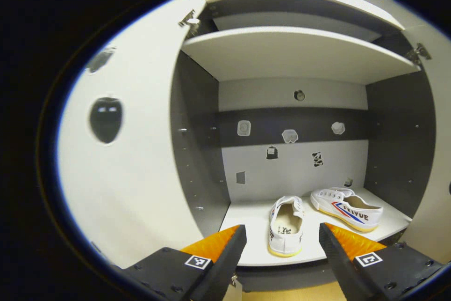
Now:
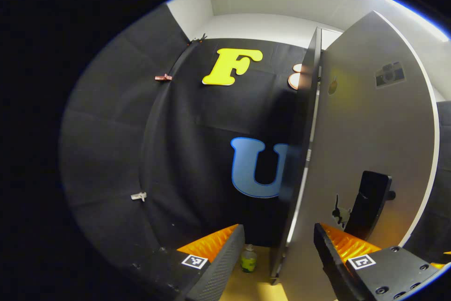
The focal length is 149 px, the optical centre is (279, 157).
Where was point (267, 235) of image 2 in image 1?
hidden
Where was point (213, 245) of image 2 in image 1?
on the gripper
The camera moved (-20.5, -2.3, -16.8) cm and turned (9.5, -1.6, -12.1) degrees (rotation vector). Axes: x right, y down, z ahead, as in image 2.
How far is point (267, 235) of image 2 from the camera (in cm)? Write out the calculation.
Same point in image 1: hidden, so can't triangulate
Depth by eye ≈ 71.8 cm
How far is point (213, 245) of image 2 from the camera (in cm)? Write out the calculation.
Same point in image 1: it moves with the camera, so can't triangulate
Depth by eye ≈ 9.2 cm
